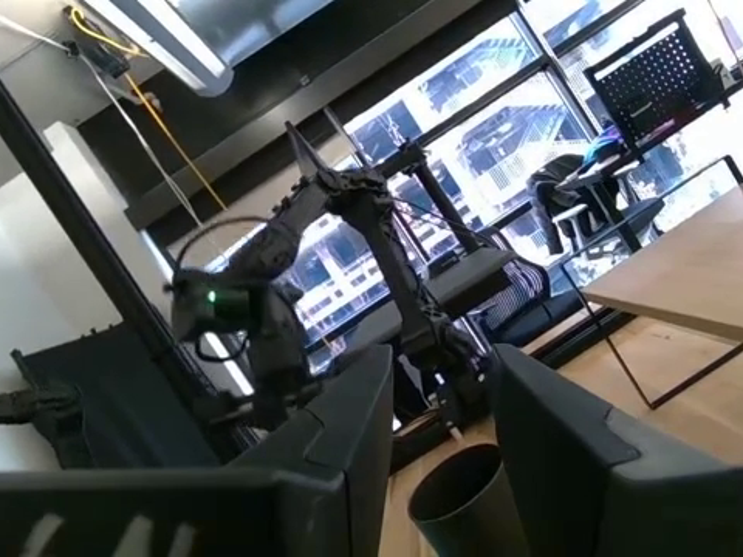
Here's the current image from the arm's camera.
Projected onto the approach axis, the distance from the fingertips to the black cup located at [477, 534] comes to 13.6cm.
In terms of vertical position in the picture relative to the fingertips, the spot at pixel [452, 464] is further down.
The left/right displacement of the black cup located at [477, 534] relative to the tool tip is 3.7cm right.
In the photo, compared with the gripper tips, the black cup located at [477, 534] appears lower.
